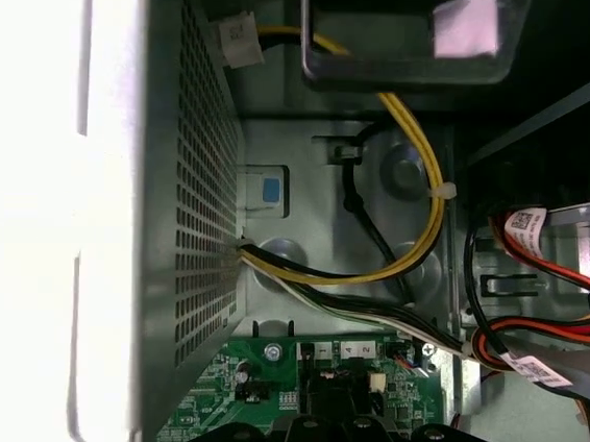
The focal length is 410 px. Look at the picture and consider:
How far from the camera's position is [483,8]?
62 mm

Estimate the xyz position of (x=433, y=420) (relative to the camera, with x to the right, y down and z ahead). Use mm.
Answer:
(65, 94, 189)

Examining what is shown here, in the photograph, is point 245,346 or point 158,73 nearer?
point 158,73

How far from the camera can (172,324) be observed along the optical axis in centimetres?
6.9

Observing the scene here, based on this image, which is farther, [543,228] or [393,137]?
[393,137]

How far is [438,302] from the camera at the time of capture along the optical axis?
0.671 ft

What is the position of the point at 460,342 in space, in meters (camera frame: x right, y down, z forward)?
(0.075, 0.055, 0.184)

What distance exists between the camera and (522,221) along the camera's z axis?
0.142 metres

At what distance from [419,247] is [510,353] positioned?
0.147 feet

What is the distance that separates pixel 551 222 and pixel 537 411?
12.5 centimetres

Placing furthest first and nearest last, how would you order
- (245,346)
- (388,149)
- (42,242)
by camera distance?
1. (388,149)
2. (245,346)
3. (42,242)

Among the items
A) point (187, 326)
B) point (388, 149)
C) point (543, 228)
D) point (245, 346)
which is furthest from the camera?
point (388, 149)

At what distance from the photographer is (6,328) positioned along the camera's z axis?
0.052m

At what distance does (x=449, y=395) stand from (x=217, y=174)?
0.526ft

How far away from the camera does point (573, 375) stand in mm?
118

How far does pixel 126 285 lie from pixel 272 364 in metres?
0.150

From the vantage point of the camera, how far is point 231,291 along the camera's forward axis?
0.506ft

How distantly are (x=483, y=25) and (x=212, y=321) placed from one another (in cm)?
8.9

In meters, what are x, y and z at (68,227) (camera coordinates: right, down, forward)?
(-0.029, 0.001, 0.053)

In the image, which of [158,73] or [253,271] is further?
[253,271]

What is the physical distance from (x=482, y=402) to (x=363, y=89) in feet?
0.663

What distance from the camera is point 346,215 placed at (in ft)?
0.688

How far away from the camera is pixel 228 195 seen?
147 millimetres
